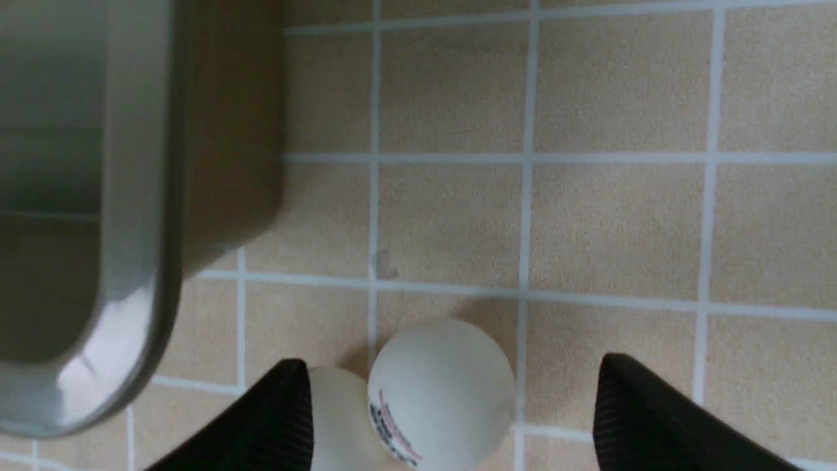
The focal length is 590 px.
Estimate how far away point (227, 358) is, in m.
0.207
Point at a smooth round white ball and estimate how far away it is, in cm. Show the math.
Pixel: (443, 377)
Endpoints: (369, 394), (515, 394)
Size in the image = 515 - 369 = 146 px
Physical size ≈ 3.8 cm
Distance = focal length * physical size / size in the image = 590 * 3.8 / 146 = 15.4 cm
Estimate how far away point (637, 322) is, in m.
0.166
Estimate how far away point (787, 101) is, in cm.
15.2
